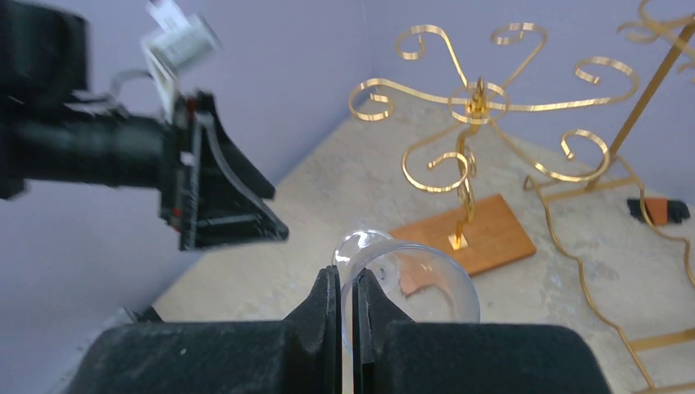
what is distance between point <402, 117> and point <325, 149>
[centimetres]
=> 18.8
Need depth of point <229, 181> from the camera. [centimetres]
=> 27.1
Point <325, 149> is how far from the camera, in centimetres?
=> 79.8
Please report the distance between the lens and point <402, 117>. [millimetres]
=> 808
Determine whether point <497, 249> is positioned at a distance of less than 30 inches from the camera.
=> yes
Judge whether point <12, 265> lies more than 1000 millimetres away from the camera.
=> no
